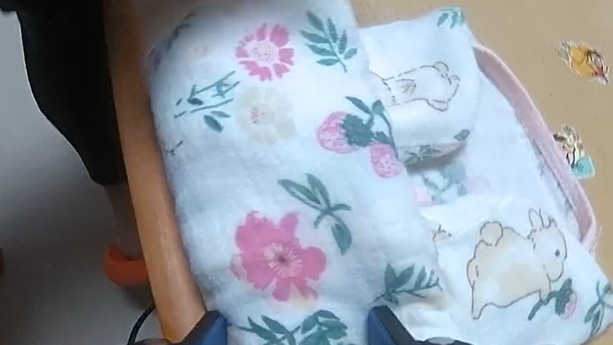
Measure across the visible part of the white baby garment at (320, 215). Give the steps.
True size ~ 8.1 cm
Edge pixels: (188, 257), (411, 187)
Size in the image = sqrt((411 - 188)**2 + (257 - 187)**2) = 234 px
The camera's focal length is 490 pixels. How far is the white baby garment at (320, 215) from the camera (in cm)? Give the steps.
Depth = focal length * true size / size in the image = 490 * 8.1 / 234 = 17.0 cm
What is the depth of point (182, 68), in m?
0.177
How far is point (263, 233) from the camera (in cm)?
16.1
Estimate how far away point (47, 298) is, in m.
0.689
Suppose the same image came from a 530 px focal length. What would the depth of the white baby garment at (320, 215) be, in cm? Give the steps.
Depth = focal length * true size / size in the image = 530 * 8.1 / 234 = 18.3 cm
